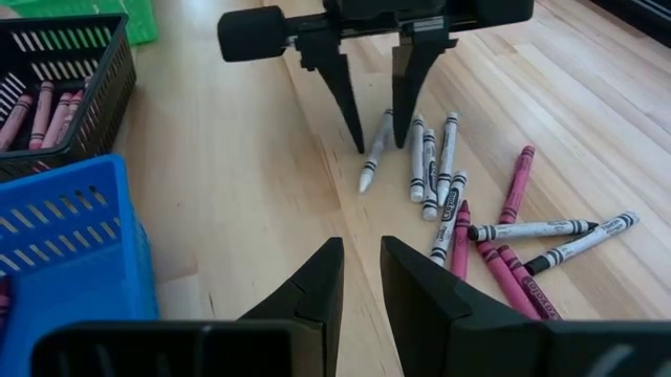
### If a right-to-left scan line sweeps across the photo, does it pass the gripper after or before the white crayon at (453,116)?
After

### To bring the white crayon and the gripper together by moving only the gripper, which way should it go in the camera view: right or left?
Right

